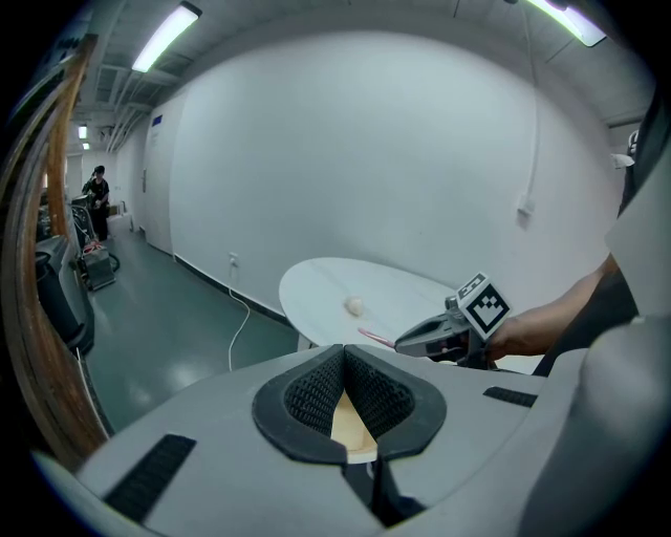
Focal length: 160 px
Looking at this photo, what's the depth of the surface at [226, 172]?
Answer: 91.1 centimeters
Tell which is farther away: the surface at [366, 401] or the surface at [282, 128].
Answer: The surface at [282, 128]
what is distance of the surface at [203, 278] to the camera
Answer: 135.0 centimeters
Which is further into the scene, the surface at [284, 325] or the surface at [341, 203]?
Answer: The surface at [284, 325]
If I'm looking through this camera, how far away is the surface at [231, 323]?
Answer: 105.2 centimeters
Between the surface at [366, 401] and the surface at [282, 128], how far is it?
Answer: 116.6 centimeters
